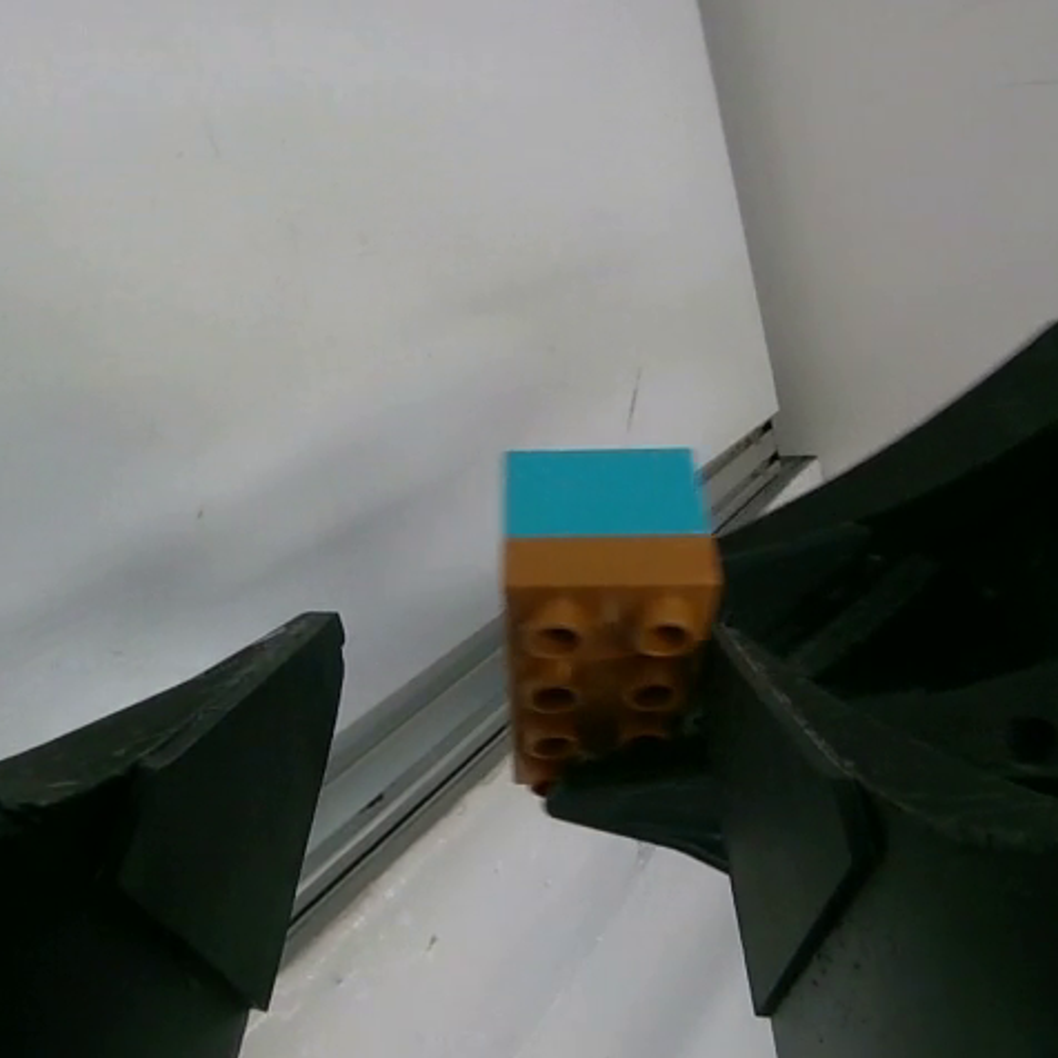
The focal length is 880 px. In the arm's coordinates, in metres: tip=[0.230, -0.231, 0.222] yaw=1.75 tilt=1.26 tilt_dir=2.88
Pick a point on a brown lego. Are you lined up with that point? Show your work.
Brown lego: pixel (607, 612)
Going straight down, the gripper lands at: (515, 638)
Offset right in the image ≈ -0.008 m (as if seen from straight overhead; perspective puts the point's pixel right of the landing spot)
Offset up in the image ≈ 0.003 m
Image right, in the arm's axes = (cos(yaw), sin(yaw)) = (cos(1.75), sin(1.75)) = (-0.178, 0.984)
Image up, in the arm's axes = (-sin(yaw), cos(yaw)) = (-0.984, -0.178)
Move = offset right × image right + offset up × image up = -0.008 × (-0.178, 0.984) + 0.003 × (-0.984, -0.178) = (-0.002, -0.008) m
Target = tip + move = (0.230, -0.231) + (-0.002, -0.008) = (0.228, -0.239) m
Distance to move = √((-0.002)² + (-0.008)²) = 0.008 m
Lined up (within 0.02 m)? 0.008 < 0.02, so yes
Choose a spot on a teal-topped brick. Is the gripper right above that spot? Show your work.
Teal-topped brick: pixel (619, 490)
Going straight down, the gripper lands at: (515, 638)
Offset right in the image ≈ -0.002 m
Offset up in the image ≈ 0.023 m
Image right, in the arm's axes = (cos(yaw), sin(yaw)) = (cos(1.75), sin(1.75)) = (-0.178, 0.984)
Image up, in the arm's axes = (-sin(yaw), cos(yaw)) = (-0.984, -0.178)
Move = offset right × image right + offset up × image up = -0.002 × (-0.178, 0.984) + 0.023 × (-0.984, -0.178) = (-0.022, -0.006) m
Target = tip + move = (0.230, -0.231) + (-0.022, -0.006) = (0.208, -0.237) m
Distance to move = √((-0.022)² + (-0.006)²) = 0.023 m
Lined up (within 0.02 m)? 0.023 ≥ 0.02, so no
